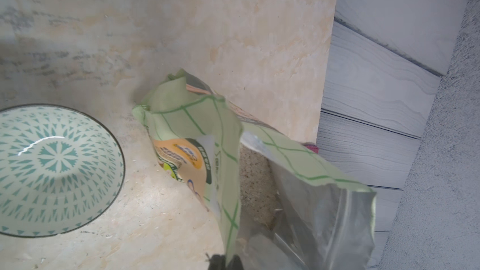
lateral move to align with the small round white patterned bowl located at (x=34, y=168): left 18.9 centimeters
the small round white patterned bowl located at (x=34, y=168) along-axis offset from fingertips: 10.4 centimeters
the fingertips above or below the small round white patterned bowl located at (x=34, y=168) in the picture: below
